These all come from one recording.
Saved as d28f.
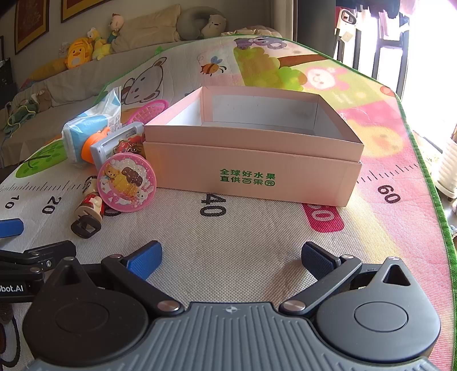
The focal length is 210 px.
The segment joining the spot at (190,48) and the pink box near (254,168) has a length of 65 centimeters.
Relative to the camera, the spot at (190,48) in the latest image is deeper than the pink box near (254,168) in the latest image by 42 centimeters.
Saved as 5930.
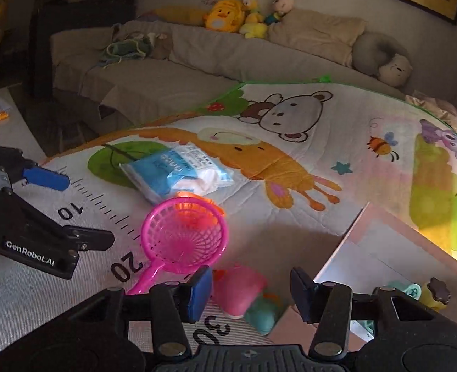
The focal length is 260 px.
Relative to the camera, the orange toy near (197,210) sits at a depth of 27 centimeters.
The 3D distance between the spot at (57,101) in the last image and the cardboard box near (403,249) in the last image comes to 193 centimeters.
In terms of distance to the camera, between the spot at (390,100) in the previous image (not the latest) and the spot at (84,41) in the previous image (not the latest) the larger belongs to the spot at (84,41) in the previous image (not the latest).
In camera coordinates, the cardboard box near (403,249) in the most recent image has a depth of 27 centimeters.
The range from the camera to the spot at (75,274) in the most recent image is 20 centimeters.
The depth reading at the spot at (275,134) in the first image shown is 16 centimeters.
